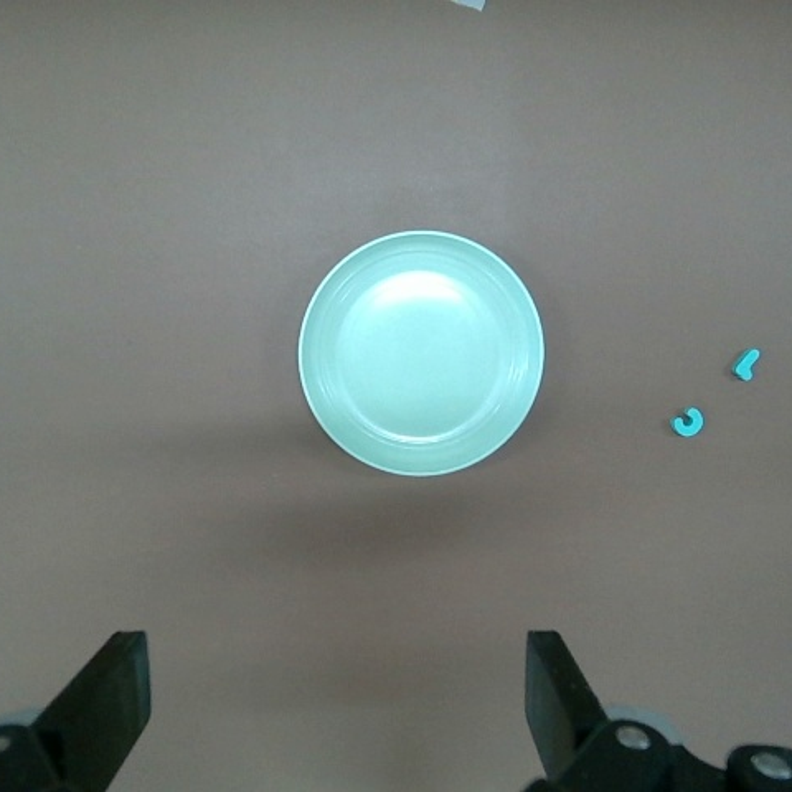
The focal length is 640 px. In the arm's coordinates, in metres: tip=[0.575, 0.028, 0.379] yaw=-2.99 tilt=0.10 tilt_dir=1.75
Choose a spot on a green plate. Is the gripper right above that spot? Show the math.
Green plate: at (421, 353)
Going straight down, the gripper lands at: (366, 393)
Offset right in the picture ≈ 0.046 m
Offset up in the picture ≈ 0.032 m
Picture right, in the arm's axes = (cos(yaw), sin(yaw)) = (cos(-2.99), sin(-2.99)) = (-0.989, -0.151)
Picture up, in the arm's axes = (-sin(yaw), cos(yaw)) = (0.151, -0.989)
Move = offset right × picture right + offset up × picture up = 0.046 × (-0.989, -0.151) + 0.032 × (0.151, -0.989) = (-0.041, -0.039) m
Target = tip + move = (0.575, 0.028) + (-0.041, -0.039) = (0.534, -0.011) m
Distance to move = √((-0.041)² + (-0.039)²) = 0.057 m
Lined up (within 0.02 m)? 0.057 ≥ 0.02, so no
